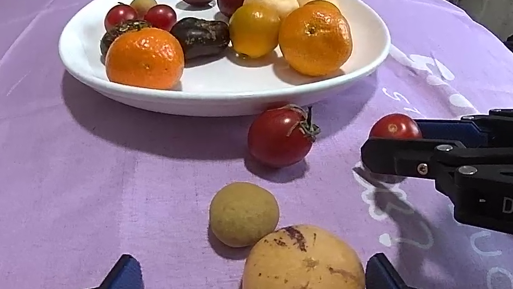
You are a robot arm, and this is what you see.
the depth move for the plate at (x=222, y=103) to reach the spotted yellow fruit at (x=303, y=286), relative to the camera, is closer
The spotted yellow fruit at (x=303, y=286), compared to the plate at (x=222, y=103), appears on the right side in the image.
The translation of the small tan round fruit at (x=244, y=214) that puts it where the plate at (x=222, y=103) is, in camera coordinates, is 0 inches to the left, 2 inches up and 1 inch forward.
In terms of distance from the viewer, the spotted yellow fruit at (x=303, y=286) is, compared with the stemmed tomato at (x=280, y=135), closer.
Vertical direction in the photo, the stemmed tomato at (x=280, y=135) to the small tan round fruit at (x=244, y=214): down.
